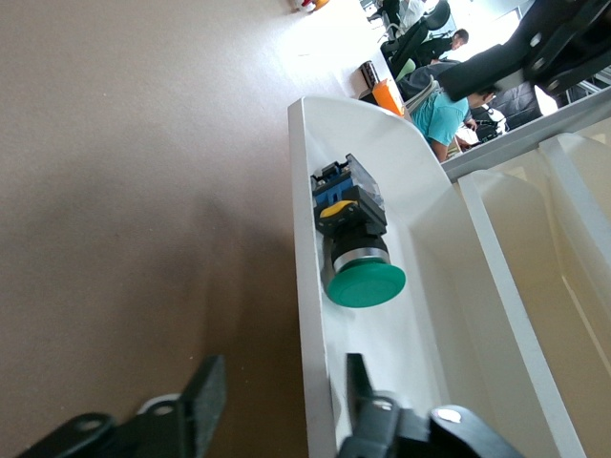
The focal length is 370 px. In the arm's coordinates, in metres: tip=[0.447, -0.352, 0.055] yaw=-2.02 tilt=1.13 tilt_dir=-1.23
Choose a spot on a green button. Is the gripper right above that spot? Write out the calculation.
Green button: at (369, 283)
Spot straight below the gripper: (190, 391)
Error right in the picture: about 0.015 m
Error up in the picture: about 0.038 m
Picture right, in the arm's axes = (cos(yaw), sin(yaw)) = (cos(-2.02), sin(-2.02)) = (-0.434, -0.901)
Picture up, in the arm's axes = (-sin(yaw), cos(yaw)) = (0.901, -0.434)
Move = error right * picture right + error up * picture up = 0.015 * (-0.434, -0.901) + 0.038 * (0.901, -0.434) = (0.028, -0.030) m
Target = tip + move = (0.447, -0.352) + (0.028, -0.030) = (0.475, -0.382) m
Distance to move = sqrt(0.028^2 + (-0.030)^2) = 0.041 m
Lined up (within 0.02 m)? 0.041 >= 0.02, so no
